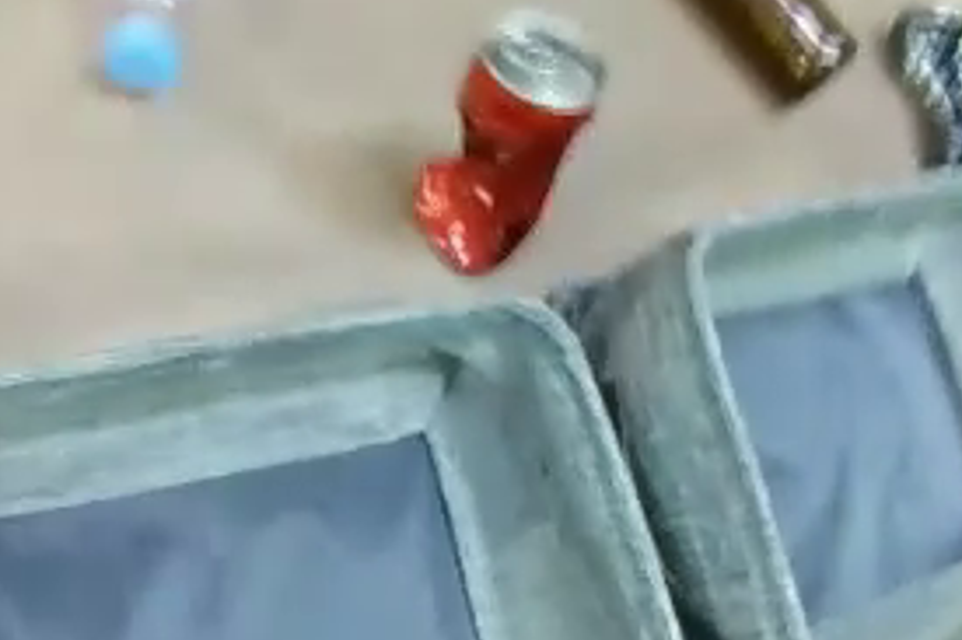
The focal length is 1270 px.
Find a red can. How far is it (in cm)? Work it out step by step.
Pixel: (498, 145)
Endpoints: (460, 128), (554, 175)
Size in pixels = sqrt((554 - 460)^2 + (175 - 128)^2) = 105 px
True size: about 4.4 cm
Distance from the camera = focal length * true size / size in pixels = 1270 * 4.4 / 105 = 53.2 cm
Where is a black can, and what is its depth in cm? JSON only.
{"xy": [946, 85], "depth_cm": 70.3}
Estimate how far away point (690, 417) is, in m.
0.493
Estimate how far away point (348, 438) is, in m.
0.520
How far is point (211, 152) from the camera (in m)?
0.548
